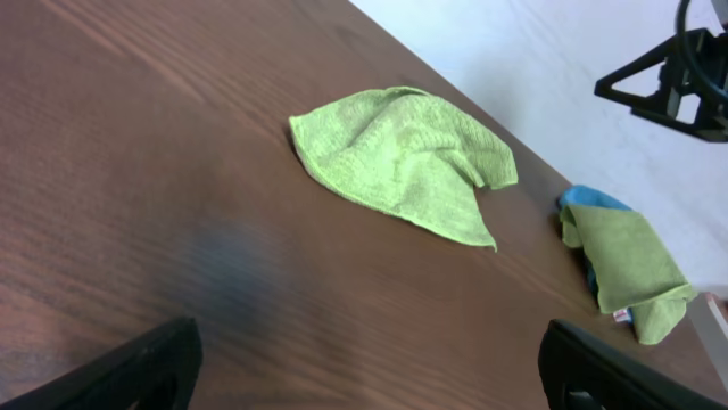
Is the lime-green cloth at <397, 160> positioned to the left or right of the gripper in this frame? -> right
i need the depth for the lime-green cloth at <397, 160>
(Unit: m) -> 0.412
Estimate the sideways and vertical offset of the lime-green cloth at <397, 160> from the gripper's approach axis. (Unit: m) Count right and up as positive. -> [0.034, -0.064]
